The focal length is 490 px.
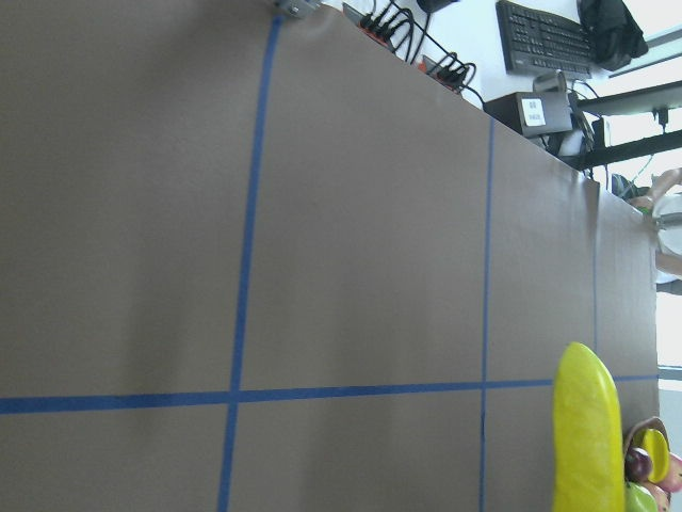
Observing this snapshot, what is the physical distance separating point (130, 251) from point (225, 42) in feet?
0.695

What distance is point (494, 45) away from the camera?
1.040 m

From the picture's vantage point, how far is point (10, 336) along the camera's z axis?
1.043ft

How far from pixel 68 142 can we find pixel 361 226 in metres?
0.304

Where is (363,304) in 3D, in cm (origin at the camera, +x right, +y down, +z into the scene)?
(2.6, 5.2, 55.3)

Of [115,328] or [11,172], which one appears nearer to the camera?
[11,172]

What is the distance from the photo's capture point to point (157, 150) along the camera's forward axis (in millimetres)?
396

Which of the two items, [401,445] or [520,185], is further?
[520,185]

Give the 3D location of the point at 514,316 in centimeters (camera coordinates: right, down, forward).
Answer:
(27.3, 9.2, 77.9)

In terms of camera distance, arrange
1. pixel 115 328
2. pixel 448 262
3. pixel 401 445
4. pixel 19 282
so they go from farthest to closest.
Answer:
1. pixel 448 262
2. pixel 401 445
3. pixel 115 328
4. pixel 19 282

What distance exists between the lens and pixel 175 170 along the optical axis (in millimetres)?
406

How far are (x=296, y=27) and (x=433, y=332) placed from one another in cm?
39.4

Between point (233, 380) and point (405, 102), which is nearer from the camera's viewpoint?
point (233, 380)

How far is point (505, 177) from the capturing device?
2.595ft

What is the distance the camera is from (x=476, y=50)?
3.246ft

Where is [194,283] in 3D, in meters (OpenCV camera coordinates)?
(-0.122, 0.021, 0.411)

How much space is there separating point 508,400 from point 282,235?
480 mm

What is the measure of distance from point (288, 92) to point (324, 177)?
93mm

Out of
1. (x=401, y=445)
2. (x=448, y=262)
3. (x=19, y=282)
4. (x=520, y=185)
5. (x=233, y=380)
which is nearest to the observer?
(x=19, y=282)

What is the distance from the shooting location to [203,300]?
16.34 inches

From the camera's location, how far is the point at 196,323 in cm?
41.0

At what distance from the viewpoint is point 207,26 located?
43.7 cm

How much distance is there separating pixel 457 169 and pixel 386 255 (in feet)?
0.675
